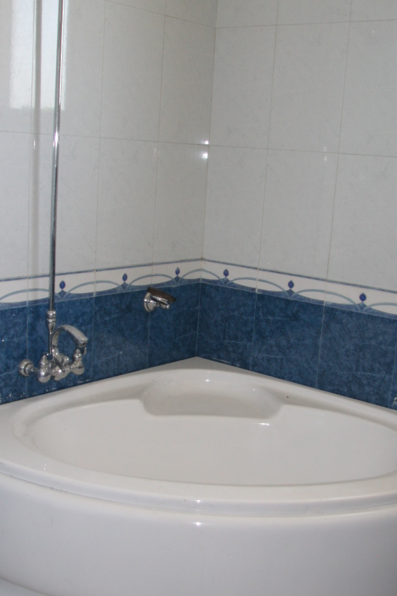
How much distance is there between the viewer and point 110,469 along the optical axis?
2491 mm

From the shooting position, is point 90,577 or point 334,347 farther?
point 334,347

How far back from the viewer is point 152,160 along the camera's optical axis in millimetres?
2787

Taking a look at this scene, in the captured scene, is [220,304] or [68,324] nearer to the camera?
[68,324]

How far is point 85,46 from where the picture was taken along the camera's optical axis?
246 centimetres

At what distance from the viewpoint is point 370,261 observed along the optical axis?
2.64 m

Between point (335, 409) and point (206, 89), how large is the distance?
1.28 m

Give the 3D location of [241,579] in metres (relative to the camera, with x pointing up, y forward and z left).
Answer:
(-0.66, 1.81, -0.10)

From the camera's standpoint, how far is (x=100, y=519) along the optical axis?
1.81m

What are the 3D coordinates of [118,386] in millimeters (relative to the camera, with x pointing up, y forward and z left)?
(-298, 2621, 270)

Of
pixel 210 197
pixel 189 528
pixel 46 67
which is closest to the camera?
pixel 189 528

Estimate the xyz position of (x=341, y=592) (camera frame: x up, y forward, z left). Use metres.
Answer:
(-0.71, 1.87, -0.34)

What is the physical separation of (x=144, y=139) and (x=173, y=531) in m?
1.44

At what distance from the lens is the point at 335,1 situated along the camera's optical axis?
2.65 metres

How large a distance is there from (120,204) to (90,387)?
0.63 m

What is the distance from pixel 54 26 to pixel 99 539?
1.48 meters

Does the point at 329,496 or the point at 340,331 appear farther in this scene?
the point at 340,331

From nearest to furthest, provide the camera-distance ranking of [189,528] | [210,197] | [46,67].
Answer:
[189,528]
[46,67]
[210,197]

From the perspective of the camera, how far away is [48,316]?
7.73 feet

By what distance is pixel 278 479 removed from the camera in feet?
8.39

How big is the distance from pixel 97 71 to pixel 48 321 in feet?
2.67

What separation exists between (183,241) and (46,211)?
698 millimetres

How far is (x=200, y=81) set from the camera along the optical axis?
2.94 metres
